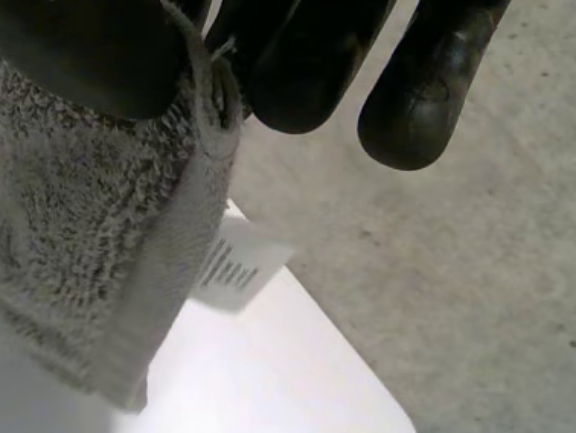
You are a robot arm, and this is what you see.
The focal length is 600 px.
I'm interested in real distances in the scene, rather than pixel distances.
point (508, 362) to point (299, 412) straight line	280 mm
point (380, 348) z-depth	782 mm
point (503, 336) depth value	737 mm
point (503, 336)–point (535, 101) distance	271 mm
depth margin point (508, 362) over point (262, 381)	154 mm
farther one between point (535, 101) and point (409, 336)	point (409, 336)
